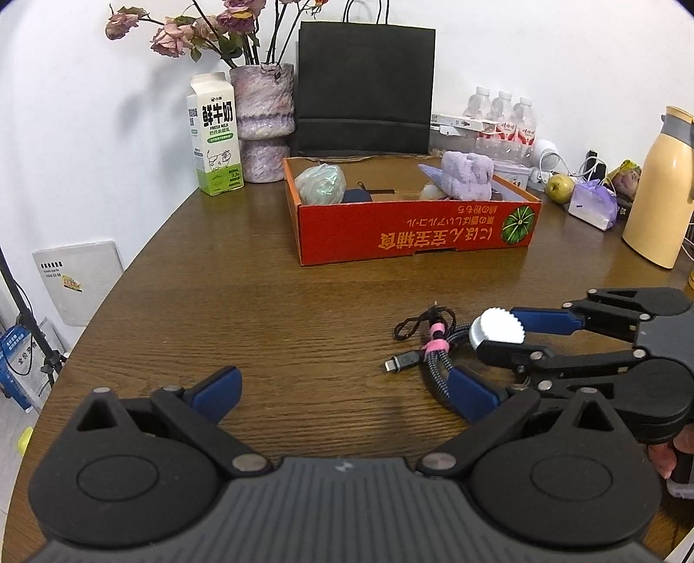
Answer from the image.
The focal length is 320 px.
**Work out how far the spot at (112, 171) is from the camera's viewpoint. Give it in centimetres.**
64.3 centimetres.

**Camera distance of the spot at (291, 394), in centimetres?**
21.9 centimetres.

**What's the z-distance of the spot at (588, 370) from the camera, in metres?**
0.131 metres.

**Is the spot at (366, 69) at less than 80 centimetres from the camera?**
Yes.

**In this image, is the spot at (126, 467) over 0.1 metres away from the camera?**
No.

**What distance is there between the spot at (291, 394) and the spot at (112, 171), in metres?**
0.806 metres.

